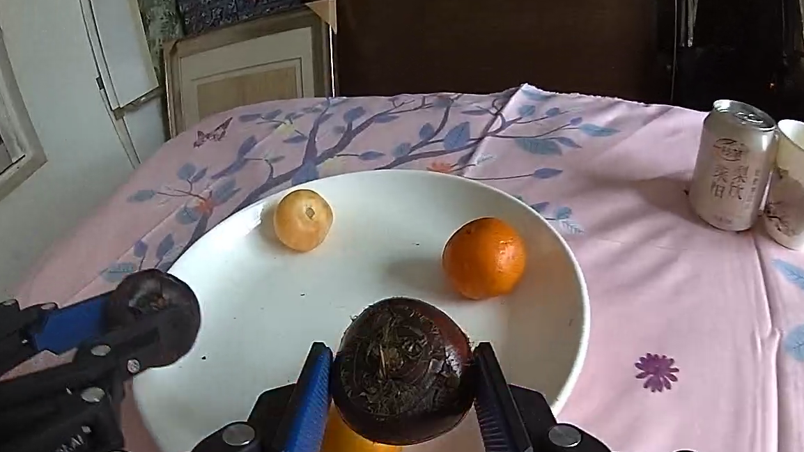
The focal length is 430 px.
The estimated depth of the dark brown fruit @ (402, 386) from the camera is 108 millimetres.
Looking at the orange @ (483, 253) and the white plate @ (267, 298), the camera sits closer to the orange.
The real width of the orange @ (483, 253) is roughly 46 millimetres.
